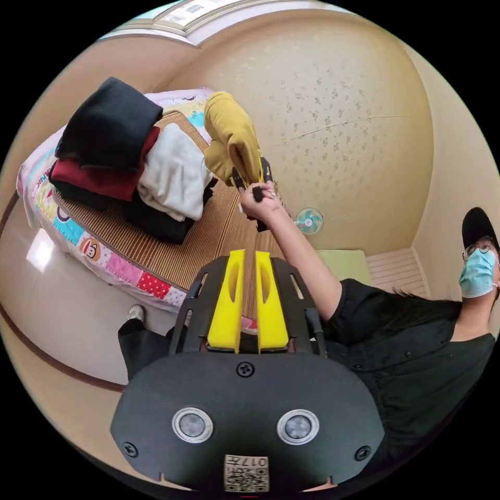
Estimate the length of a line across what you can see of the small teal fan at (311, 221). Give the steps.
Real size ≈ 34.5 cm
Edges: (300, 210), (320, 230)
Size in the image = sqrt((320 - 300)^2 + (230 - 210)^2) = 28 px
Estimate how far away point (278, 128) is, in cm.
108.2
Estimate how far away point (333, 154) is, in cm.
118.3
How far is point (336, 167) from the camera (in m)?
1.289
